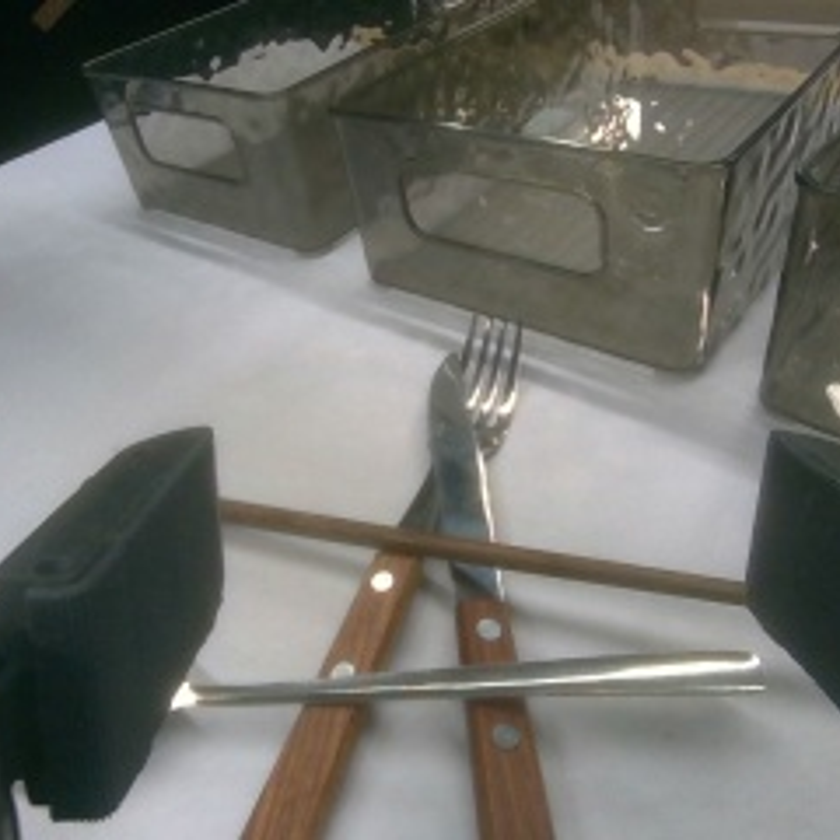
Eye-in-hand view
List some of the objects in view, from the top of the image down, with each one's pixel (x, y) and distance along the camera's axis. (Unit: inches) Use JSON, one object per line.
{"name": "transparent gray plastic bin", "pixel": [222, 117], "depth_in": 13.2}
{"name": "knife with wooden handle", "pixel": [509, 785], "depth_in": 6.2}
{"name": "fork with wooden handle", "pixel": [299, 792], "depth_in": 6.4}

